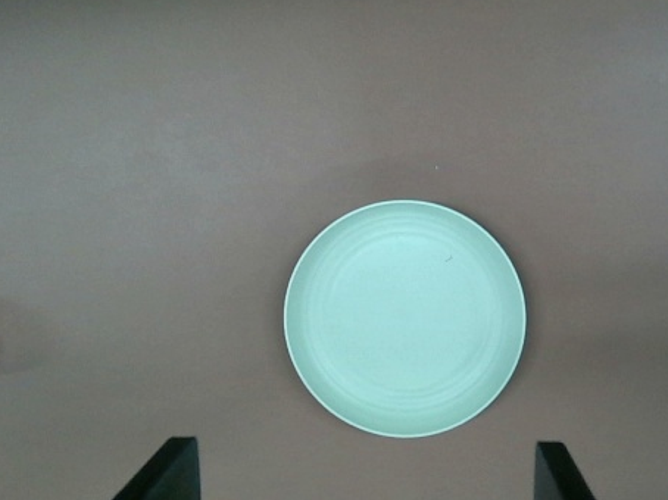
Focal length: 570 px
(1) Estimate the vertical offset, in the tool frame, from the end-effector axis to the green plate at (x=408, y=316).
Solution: down: 56 mm
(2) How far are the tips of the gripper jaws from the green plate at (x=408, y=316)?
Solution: 393 mm
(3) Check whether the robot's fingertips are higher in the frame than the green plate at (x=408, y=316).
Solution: no
